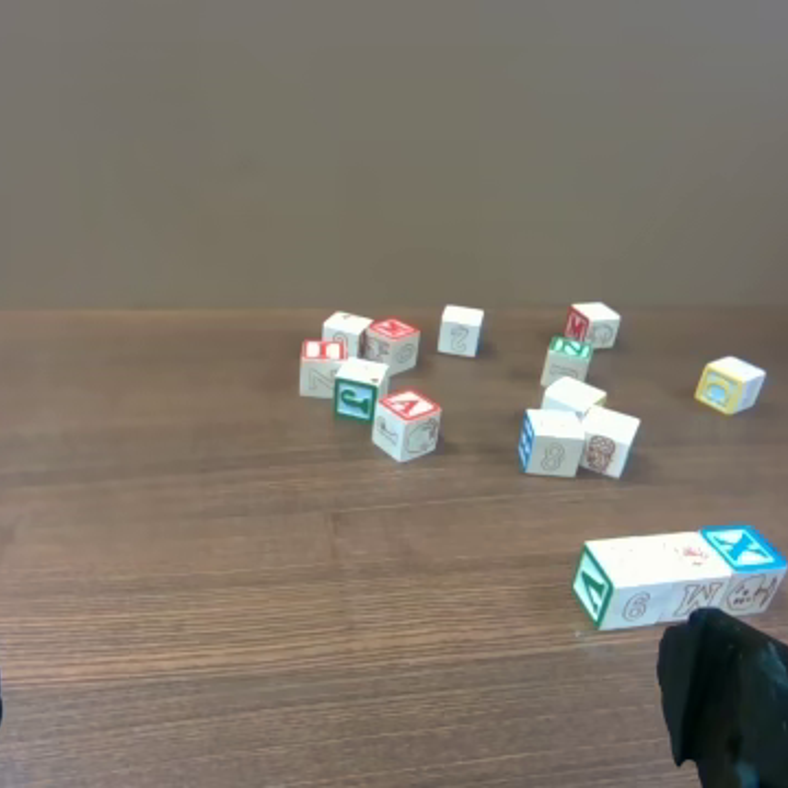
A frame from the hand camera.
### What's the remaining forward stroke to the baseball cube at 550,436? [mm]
290

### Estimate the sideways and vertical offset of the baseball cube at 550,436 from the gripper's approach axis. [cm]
right: 12.2, then down: 13.1

